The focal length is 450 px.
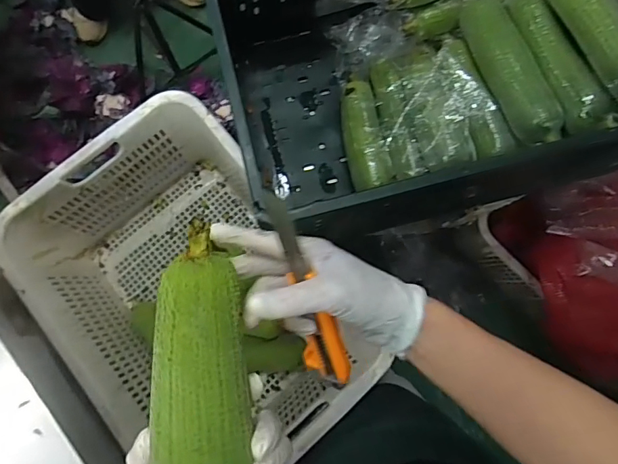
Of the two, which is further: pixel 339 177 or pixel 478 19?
pixel 339 177

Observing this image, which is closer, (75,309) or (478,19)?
(478,19)

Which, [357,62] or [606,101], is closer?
[606,101]

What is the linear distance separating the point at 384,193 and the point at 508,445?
9.06 inches

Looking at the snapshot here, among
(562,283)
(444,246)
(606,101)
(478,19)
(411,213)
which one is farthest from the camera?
(444,246)

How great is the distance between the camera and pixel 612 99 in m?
0.55

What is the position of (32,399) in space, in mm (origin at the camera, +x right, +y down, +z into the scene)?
(-276, 163, 456)

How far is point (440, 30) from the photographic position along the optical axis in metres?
0.67

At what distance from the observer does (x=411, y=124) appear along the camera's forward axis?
65.1cm

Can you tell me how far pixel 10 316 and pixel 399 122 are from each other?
64.8 centimetres

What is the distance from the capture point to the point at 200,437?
28.0 centimetres

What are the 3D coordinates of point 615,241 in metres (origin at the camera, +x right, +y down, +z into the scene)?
(0.470, 0.008, 0.731)

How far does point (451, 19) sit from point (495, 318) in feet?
2.27

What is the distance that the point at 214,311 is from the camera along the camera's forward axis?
0.29 m

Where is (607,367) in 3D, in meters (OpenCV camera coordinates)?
(0.515, 0.226, 0.852)

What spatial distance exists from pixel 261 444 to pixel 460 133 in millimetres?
480

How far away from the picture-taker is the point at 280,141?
29.03 inches

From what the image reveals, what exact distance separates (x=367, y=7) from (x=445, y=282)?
2.191ft

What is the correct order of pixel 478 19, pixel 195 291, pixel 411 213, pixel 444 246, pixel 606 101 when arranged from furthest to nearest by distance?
pixel 444 246
pixel 411 213
pixel 478 19
pixel 606 101
pixel 195 291

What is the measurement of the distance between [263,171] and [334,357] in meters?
0.41

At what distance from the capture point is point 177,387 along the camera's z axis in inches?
11.13

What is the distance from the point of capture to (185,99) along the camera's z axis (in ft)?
2.39

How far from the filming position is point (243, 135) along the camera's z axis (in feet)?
1.47
